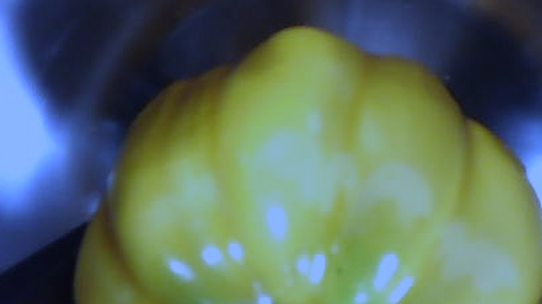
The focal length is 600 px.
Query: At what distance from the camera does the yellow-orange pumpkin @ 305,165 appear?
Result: 2.8 inches
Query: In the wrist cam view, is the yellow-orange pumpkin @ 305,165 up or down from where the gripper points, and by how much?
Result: up by 1.4 inches
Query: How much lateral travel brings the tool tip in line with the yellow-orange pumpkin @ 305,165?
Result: left by 0.1 inches
